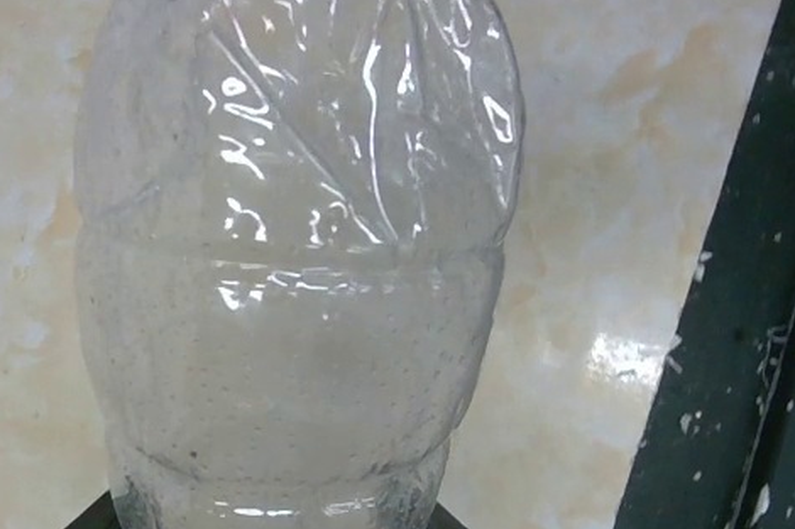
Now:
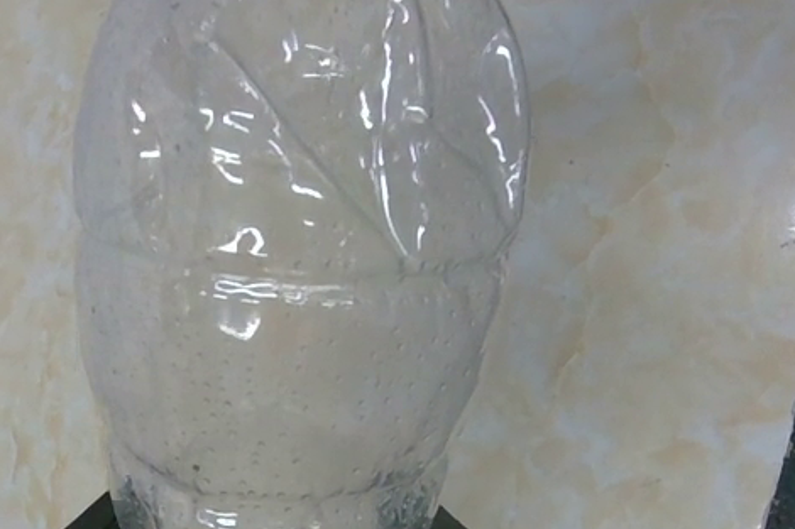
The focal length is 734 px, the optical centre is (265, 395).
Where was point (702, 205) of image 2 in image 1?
[562, 331]
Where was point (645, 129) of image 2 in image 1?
[524, 259]
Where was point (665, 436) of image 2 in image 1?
[517, 521]
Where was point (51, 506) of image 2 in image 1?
out of view
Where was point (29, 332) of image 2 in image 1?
out of view
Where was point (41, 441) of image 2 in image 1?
out of view
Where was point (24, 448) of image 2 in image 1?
out of view
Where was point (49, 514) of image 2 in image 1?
out of view
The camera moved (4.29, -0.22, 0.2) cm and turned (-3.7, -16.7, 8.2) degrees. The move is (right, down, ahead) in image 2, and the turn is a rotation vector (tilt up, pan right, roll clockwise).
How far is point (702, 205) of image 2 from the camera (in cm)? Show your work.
In image 1: (562, 331)
Lens distortion: small
With the camera's turn undone = (562, 331) rotated by (3.7, 16.7, -8.2) degrees = (839, 199)
Disparity in x = 839 − 702 = 137 px
Pixels from centre = 839 − 265 = 574 px
Depth = (focal length × move right − pixels from centre × move ahead) / disparity = (734 × 4.29 − 574 × 0.2) / 137 = (3148.86 − 114.8) / 137 = 3034.06 / 137 = 22.1 cm
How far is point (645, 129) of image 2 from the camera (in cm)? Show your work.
In image 1: (524, 259)
Lens distortion: small
With the camera's turn undone = (524, 259) rotated by (3.7, 16.7, -8.2) degrees = (776, 123)
Disparity in x = 776 − 645 = 131 px
Pixels from centre = 776 − 265 = 511 px
Depth = (focal length × move right − pixels from centre × move ahead) / disparity = (734 × 4.29 − 511 × 0.2) / 131 = (3148.86 − 102.2) / 131 = 3046.66 / 131 = 23.3 cm
